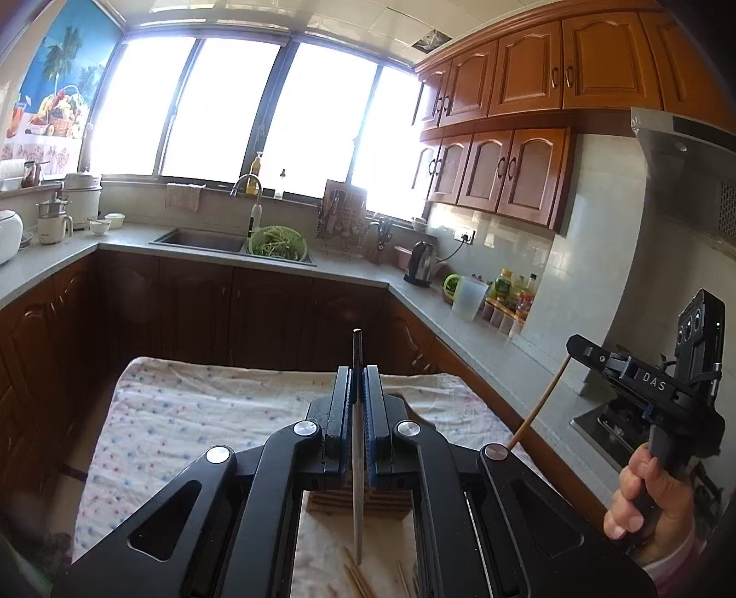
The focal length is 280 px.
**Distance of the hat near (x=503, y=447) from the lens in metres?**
no hat in view

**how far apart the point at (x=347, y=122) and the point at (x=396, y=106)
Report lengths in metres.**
0.405 m

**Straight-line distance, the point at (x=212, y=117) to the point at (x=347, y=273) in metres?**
1.418 m

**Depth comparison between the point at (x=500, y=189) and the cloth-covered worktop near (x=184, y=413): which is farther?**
the point at (x=500, y=189)

